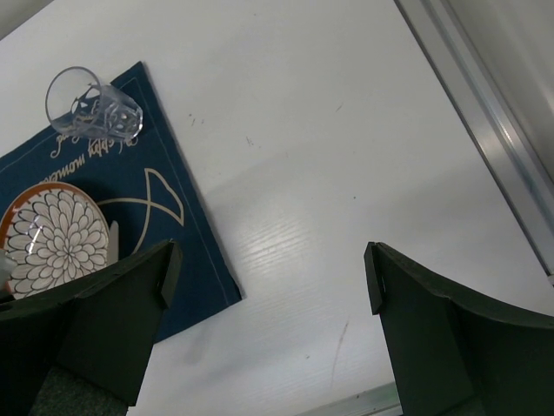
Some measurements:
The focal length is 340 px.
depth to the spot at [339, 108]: 41.8 centimeters.
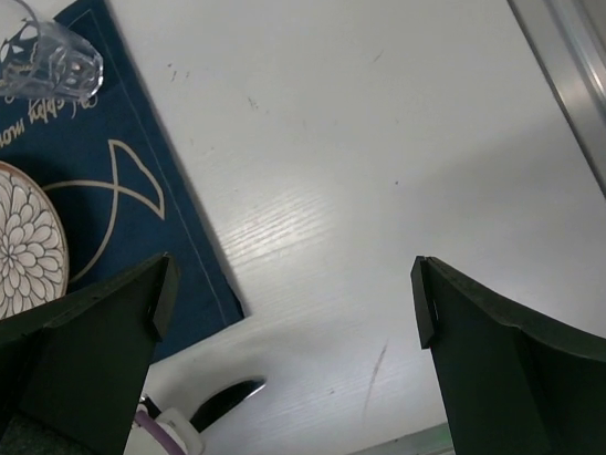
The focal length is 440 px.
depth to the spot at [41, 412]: 8.3 centimeters.
